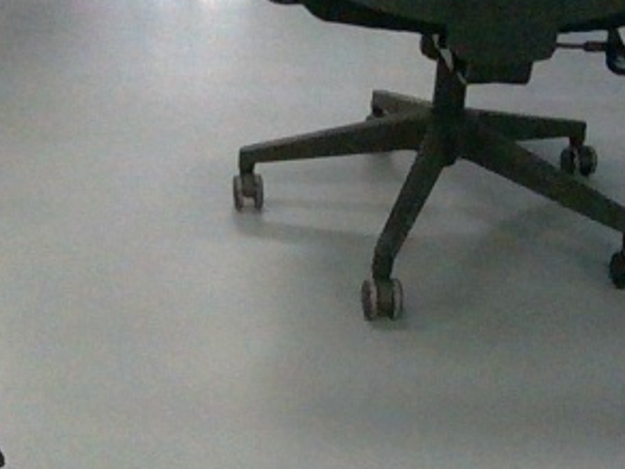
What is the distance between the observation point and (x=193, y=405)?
98.4 cm

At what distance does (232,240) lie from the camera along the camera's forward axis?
4.350ft

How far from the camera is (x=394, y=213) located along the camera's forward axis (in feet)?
3.91

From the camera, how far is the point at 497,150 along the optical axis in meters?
1.32

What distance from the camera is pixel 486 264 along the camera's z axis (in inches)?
50.91

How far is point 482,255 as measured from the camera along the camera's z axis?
1.32 metres

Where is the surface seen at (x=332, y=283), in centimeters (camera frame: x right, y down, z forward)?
(2.7, 7.1, 123.0)

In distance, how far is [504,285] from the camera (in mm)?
1245

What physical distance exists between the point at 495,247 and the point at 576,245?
129 millimetres

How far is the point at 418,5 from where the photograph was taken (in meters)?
1.04

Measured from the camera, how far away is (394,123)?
1.37 metres

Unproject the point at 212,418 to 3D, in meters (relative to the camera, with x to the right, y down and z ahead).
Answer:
(-0.115, 0.211, 0.967)

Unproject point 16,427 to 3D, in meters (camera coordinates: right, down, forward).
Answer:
(-0.334, 0.217, 0.936)
